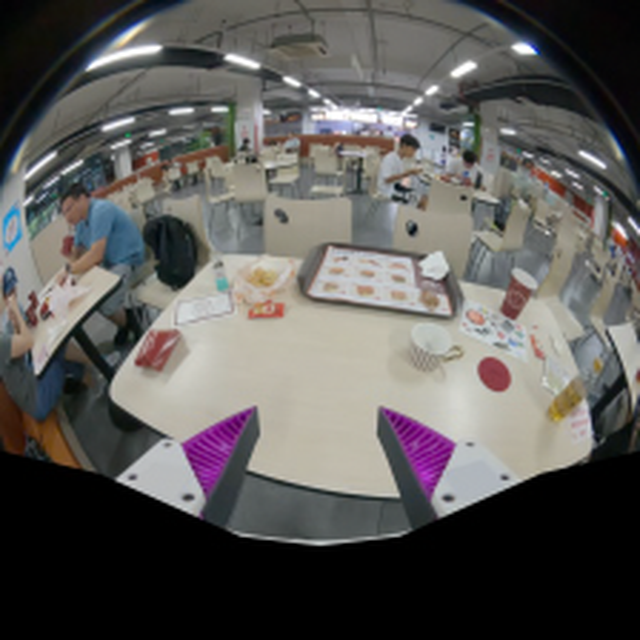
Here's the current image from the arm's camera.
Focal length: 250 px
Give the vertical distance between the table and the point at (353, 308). 0.0 cm.
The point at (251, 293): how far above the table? 3.1 cm.
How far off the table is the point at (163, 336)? 3.7 cm.
